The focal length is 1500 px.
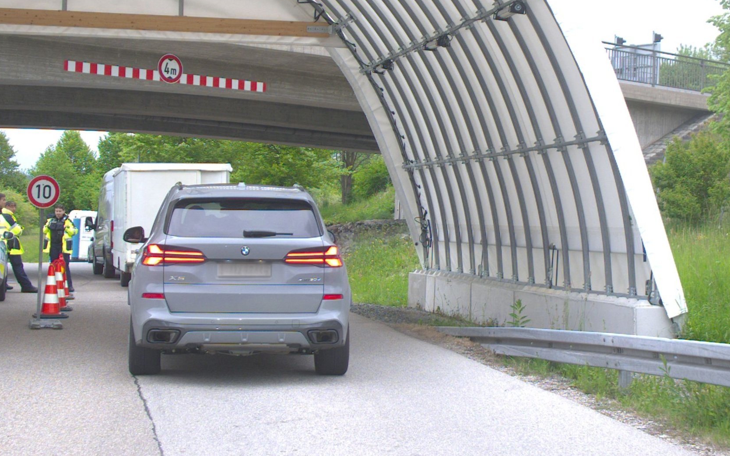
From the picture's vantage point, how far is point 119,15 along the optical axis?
24.6m

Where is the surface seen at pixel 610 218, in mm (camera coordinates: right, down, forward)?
(2887, -106, 17627)

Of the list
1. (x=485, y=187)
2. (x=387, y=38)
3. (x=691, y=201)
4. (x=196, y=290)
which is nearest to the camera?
(x=196, y=290)

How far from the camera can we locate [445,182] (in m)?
24.5

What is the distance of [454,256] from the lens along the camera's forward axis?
25531mm

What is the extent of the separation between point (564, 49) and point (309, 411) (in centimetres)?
721

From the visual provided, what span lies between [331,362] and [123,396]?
82.5 inches

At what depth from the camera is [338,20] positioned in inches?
1001

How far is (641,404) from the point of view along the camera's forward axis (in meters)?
11.9

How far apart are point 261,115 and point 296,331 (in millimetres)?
33785

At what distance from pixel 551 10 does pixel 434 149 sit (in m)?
7.74

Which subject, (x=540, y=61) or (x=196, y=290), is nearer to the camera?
(x=196, y=290)

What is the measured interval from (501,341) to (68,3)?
1093 centimetres

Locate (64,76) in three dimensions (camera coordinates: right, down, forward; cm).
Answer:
(-730, -365, 3640)

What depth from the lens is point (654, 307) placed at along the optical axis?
15.9 metres

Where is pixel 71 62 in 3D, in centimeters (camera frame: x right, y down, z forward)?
(-710, -399, 3630)

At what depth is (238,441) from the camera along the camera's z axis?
9.91m

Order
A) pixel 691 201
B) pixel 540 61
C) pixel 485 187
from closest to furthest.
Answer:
pixel 540 61 → pixel 485 187 → pixel 691 201

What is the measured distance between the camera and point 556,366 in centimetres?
1449

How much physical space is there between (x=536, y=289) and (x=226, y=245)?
323 inches

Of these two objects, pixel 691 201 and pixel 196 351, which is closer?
pixel 196 351

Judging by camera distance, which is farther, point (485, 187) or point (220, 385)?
point (485, 187)

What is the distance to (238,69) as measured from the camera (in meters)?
39.3
